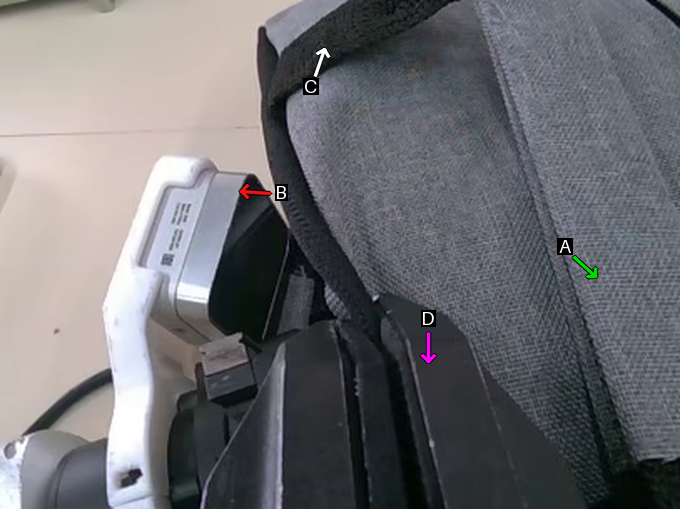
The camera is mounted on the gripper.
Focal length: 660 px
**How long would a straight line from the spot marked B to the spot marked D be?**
0.106 m.

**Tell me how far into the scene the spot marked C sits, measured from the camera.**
0.144 m.

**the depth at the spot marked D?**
0.074 m.

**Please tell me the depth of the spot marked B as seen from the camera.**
0.170 m.

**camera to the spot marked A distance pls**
0.097 m.

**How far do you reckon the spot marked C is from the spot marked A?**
0.078 m.

